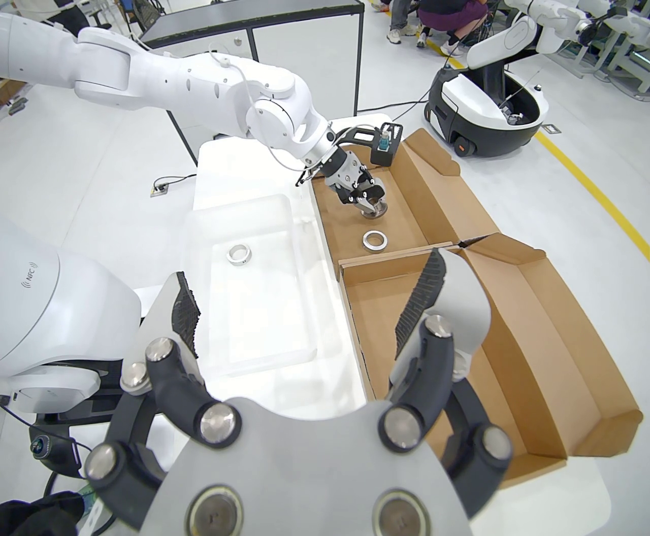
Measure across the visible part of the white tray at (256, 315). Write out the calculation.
Physical size ≈ 30.9 cm
Opposite edges: (230, 204), (260, 370)
Apparent size = √((260 − 230)² + (370 − 204)²) = 169 px
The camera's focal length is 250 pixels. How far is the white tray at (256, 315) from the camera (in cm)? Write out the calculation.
Depth = focal length × physical size / apparent size = 250 × 30.9 / 169 = 45.7 cm
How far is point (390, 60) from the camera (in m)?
2.457
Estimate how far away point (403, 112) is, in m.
1.938
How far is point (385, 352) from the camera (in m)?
0.393
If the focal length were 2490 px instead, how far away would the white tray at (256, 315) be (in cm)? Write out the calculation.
Depth = focal length × physical size / apparent size = 2490 × 30.9 / 169 = 455.3 cm
